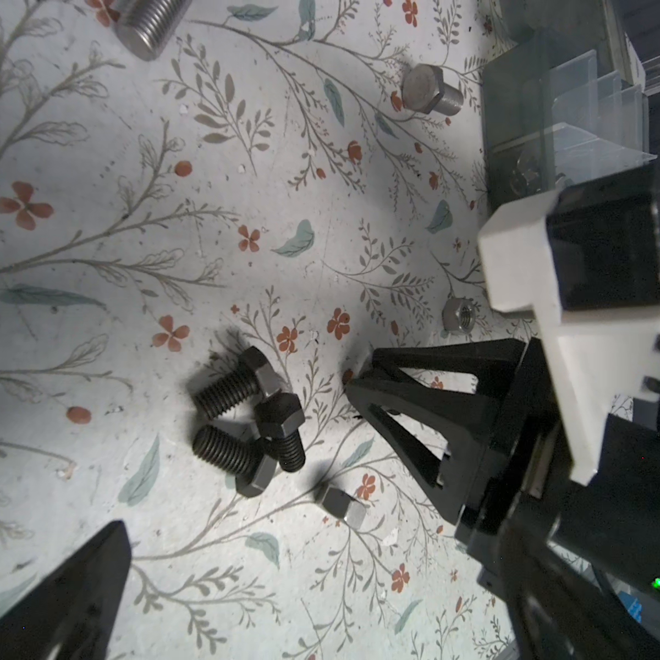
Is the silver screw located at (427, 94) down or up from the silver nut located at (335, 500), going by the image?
up
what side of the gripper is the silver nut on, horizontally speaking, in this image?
right
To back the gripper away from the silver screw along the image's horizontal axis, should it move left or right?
left
